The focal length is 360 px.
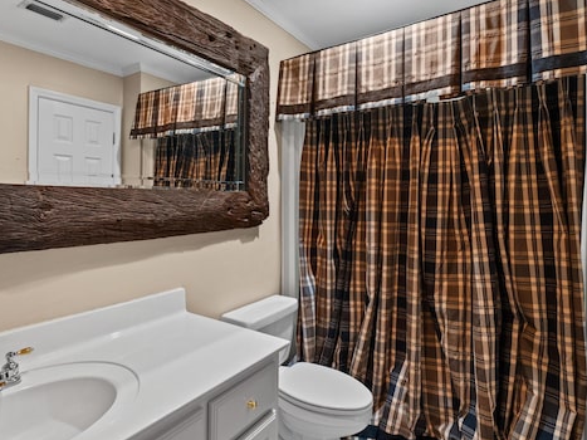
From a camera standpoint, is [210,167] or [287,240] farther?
[287,240]

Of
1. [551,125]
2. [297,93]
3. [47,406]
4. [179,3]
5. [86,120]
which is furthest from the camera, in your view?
[297,93]

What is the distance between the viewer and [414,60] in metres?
1.81

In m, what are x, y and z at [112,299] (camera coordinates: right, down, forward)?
(-0.68, 0.30, 1.29)

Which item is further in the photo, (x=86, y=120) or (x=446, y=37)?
(x=446, y=37)

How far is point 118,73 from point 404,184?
150 cm

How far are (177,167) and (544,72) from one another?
1.53m

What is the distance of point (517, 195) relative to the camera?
1748 mm

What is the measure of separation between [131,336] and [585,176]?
1.93 meters

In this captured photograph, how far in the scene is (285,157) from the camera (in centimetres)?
226

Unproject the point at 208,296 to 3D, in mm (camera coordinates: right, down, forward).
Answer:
(-417, 363, 1702)

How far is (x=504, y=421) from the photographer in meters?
1.78

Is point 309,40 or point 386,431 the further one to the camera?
point 309,40

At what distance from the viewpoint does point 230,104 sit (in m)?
1.76

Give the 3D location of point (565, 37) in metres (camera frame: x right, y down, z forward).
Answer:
(1.04, -0.71, 1.50)

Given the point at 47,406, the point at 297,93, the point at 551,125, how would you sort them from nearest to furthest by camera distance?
1. the point at 47,406
2. the point at 551,125
3. the point at 297,93

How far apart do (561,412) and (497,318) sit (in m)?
0.40

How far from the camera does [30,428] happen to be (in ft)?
2.98

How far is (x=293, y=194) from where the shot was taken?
231 cm

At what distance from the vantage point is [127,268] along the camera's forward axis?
4.39 ft

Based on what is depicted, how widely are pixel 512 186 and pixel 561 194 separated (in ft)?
0.58

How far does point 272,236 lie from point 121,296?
1019 millimetres

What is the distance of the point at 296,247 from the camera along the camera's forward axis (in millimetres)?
2324
